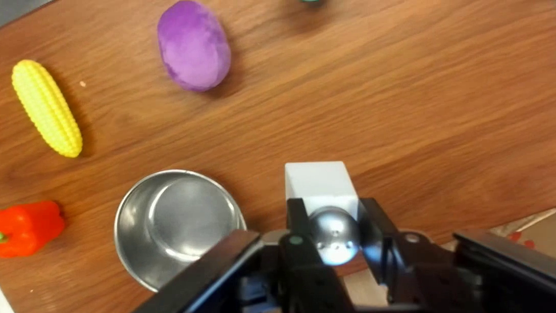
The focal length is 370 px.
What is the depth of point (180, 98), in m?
0.36
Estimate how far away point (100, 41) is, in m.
0.35
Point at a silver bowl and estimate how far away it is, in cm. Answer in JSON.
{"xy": [178, 213], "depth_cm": 38.3}
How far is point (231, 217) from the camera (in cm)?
37.8
